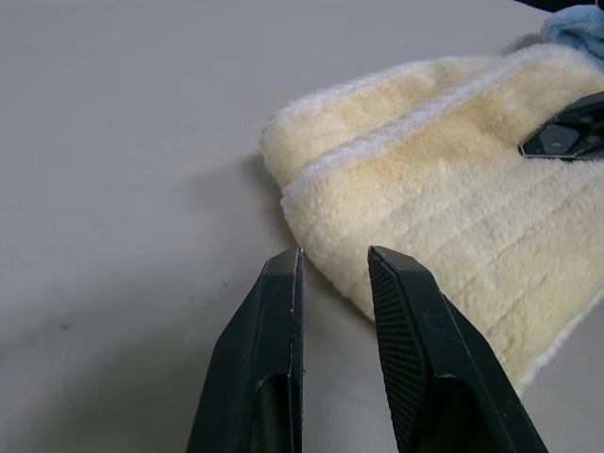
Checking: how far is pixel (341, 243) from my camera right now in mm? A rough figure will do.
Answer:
126 millimeters
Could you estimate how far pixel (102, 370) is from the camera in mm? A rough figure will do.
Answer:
108 millimeters
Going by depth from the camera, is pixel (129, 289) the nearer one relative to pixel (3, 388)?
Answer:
no
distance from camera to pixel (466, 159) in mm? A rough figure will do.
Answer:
159 millimeters
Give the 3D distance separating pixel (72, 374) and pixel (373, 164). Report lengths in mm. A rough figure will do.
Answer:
122 millimeters
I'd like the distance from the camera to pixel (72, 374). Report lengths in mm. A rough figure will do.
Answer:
107 millimeters
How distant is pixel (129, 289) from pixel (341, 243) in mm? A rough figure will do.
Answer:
75 millimeters
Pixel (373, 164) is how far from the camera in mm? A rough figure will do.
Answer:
145 millimeters
